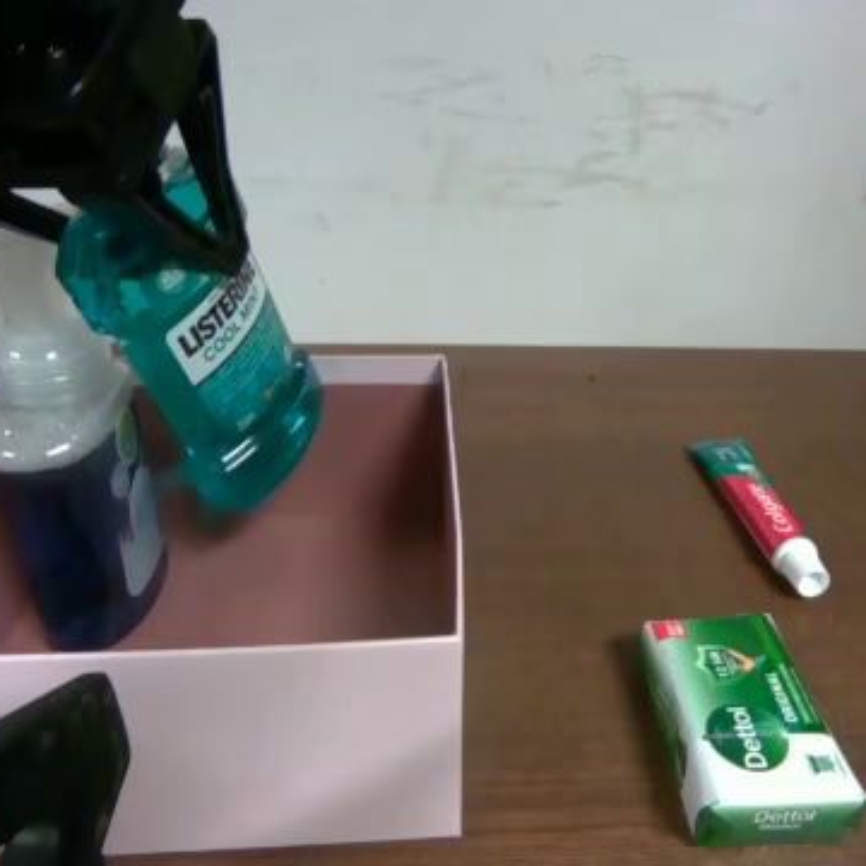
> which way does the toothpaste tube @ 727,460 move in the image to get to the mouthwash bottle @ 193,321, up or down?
Up.
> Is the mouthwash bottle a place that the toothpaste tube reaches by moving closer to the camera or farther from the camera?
Closer.
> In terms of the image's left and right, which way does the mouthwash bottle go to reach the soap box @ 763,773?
Right.
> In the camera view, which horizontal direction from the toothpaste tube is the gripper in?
Left.
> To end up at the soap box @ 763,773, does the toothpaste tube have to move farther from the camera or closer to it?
Closer.
